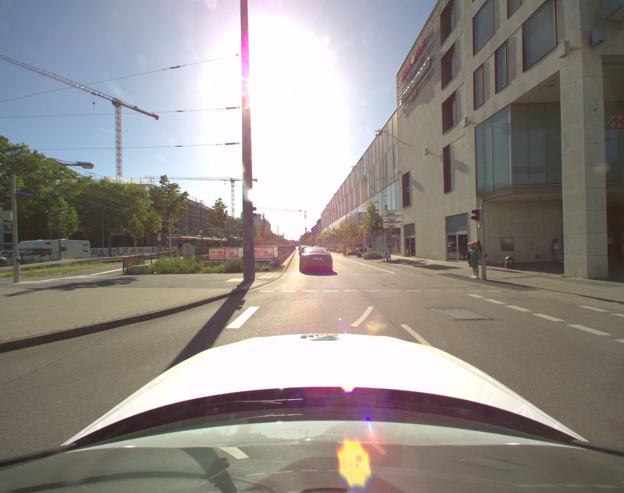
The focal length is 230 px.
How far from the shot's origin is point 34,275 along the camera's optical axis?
13.3 metres

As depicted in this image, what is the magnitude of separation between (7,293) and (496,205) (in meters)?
23.0

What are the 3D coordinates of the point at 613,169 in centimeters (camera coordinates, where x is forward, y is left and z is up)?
(1293, -1645, 412)

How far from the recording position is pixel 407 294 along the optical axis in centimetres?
714

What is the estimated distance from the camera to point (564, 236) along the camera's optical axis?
10.4 m

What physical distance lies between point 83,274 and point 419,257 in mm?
25253

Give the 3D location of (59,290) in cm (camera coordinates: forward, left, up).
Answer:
(735, 810, -140)

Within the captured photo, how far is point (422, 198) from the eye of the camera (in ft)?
72.7

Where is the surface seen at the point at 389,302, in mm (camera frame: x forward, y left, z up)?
(6092, -1912, -1474)

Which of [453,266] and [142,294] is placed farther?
[453,266]

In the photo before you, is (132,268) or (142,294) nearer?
(142,294)

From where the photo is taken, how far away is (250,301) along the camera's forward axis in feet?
20.5

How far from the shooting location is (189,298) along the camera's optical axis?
6237 millimetres

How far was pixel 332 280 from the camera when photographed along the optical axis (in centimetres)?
1017

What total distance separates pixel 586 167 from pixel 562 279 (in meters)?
4.66

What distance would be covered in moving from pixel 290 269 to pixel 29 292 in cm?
1052

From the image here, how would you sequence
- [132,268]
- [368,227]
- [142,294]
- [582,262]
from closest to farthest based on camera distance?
1. [142,294]
2. [582,262]
3. [132,268]
4. [368,227]

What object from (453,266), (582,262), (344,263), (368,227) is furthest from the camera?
(368,227)

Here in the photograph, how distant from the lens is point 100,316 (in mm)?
4763

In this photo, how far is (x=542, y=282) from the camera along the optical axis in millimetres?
9164

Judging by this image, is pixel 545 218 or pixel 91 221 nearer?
pixel 545 218

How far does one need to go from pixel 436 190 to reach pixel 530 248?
7.64 metres

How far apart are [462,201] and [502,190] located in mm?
2969
